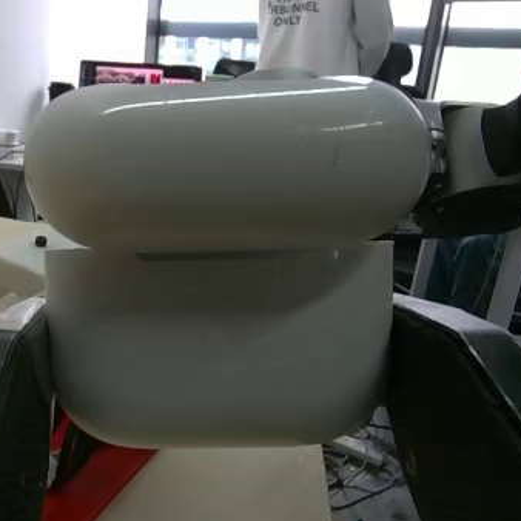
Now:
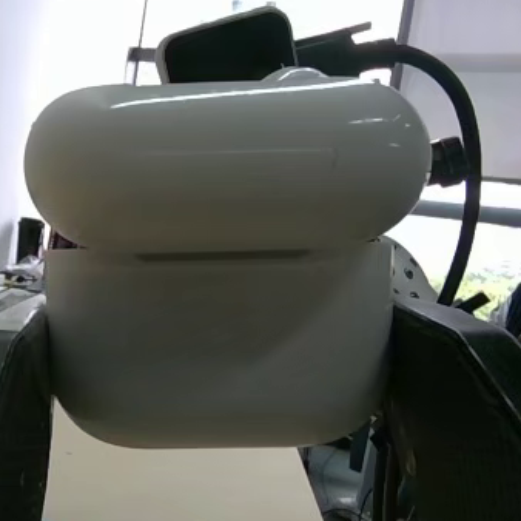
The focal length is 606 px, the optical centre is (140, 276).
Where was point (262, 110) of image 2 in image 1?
on the gripper
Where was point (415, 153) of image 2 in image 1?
on the gripper
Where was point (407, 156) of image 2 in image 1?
on the gripper
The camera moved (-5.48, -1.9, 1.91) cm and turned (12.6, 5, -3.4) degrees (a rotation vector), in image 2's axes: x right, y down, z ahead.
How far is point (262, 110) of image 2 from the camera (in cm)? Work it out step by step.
Match in image 1: it moves with the camera, so can't triangulate
Estimated depth ≈ 7.4 cm
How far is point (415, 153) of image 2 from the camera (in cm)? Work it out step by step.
Match in image 1: it moves with the camera, so can't triangulate
Estimated depth ≈ 7.6 cm
